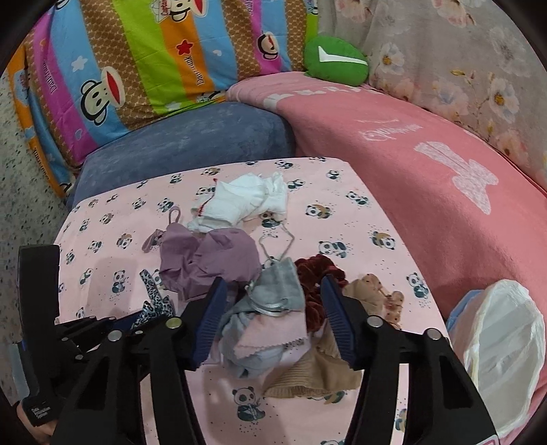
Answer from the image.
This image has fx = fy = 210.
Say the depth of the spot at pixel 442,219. Roughly 11 inches from the viewpoint.
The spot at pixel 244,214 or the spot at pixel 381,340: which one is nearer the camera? I'd say the spot at pixel 381,340.
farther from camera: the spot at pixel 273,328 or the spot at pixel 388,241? Looks like the spot at pixel 388,241.
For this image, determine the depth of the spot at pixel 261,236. About 10 inches.
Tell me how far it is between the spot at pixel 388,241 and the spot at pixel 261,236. The distance is about 7 inches.
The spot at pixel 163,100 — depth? Roughly 25 inches.
